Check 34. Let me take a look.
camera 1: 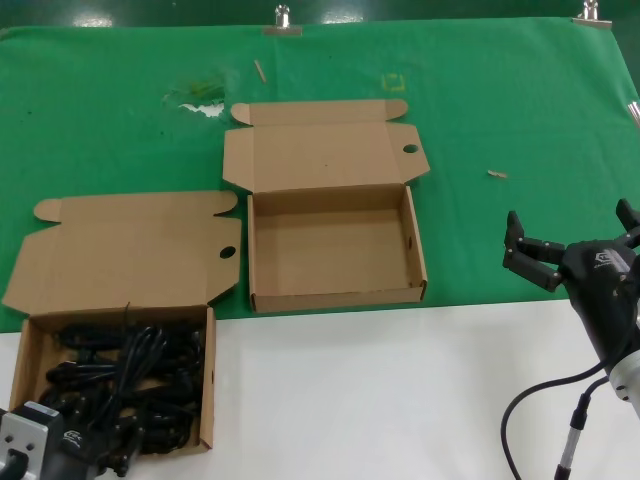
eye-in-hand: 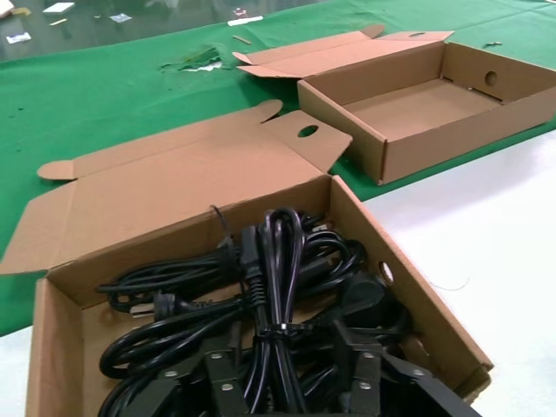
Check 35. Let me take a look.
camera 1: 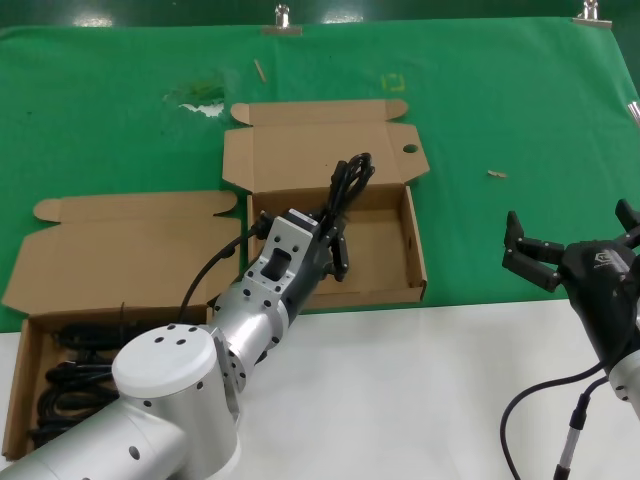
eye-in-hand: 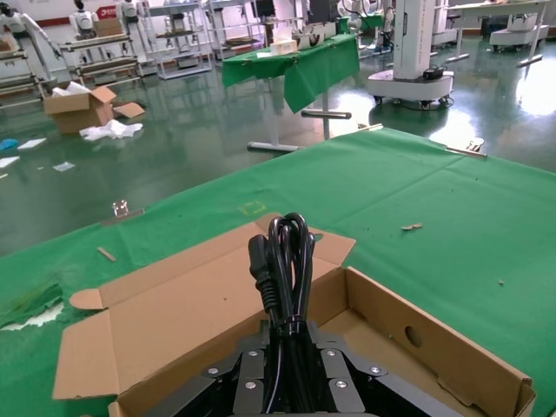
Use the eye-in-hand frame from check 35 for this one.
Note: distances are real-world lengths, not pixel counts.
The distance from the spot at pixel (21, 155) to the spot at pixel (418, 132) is 147.3 inches.
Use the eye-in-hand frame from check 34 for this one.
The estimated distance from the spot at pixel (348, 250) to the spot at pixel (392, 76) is 12.7 inches.
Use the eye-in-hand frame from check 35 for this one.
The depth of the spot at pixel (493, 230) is 18.0 inches.
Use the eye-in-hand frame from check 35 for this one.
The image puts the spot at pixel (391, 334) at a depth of 12.7 inches.
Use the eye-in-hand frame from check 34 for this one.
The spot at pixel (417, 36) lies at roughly 21.5 inches from the camera.
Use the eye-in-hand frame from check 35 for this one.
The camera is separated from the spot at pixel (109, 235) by 22.2 inches.
